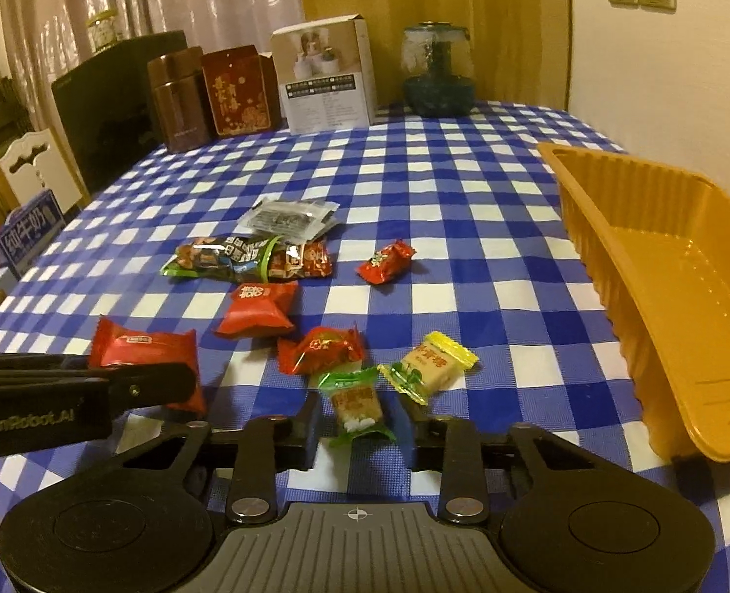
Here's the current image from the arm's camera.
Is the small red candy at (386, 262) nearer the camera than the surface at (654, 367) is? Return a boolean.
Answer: false
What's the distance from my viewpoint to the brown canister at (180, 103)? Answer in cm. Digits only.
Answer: 52.3
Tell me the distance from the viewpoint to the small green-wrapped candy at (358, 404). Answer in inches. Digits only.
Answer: 6.3
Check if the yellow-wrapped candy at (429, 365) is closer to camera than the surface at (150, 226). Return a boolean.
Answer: true
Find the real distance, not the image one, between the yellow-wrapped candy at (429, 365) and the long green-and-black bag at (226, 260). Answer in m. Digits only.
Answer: 0.169
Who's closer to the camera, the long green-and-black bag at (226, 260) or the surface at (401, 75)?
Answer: long green-and-black bag at (226, 260)
